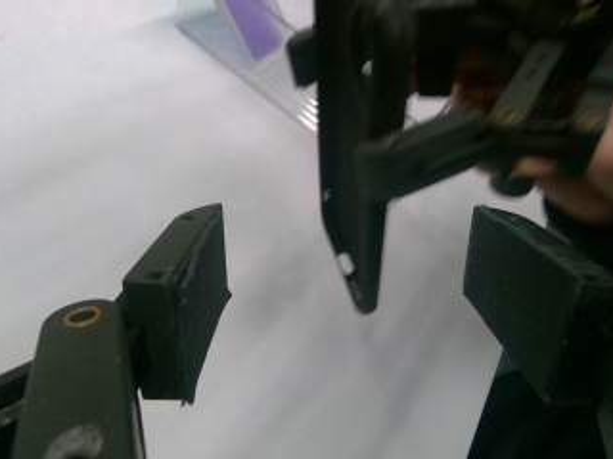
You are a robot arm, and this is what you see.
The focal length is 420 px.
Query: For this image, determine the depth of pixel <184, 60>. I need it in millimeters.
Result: 375 millimeters
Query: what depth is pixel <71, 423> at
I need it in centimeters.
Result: 4.9 centimeters
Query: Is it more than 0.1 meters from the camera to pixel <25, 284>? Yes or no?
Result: yes
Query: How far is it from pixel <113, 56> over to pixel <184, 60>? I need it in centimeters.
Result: 5.9 centimeters
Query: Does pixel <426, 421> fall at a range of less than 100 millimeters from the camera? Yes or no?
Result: no
